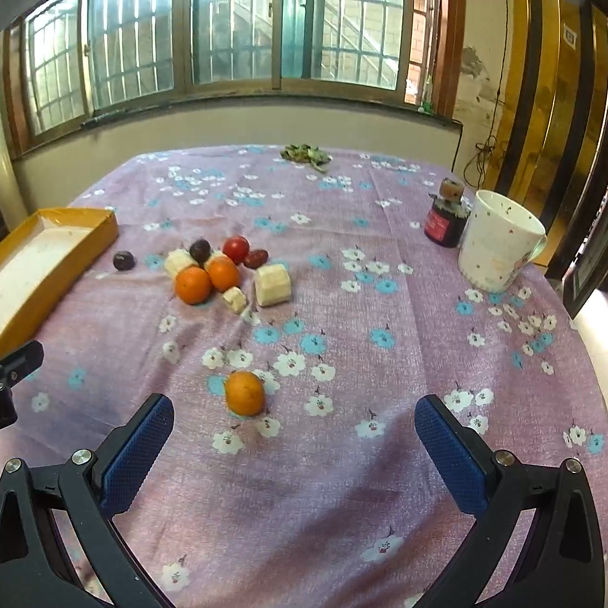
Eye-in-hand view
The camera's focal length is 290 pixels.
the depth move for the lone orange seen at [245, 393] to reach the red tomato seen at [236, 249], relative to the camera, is farther
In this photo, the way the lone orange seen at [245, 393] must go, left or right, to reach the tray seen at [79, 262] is left.
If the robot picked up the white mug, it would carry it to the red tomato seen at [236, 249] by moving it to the left in the frame.
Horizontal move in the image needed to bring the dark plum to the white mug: right.
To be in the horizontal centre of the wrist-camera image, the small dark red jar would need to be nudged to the left.
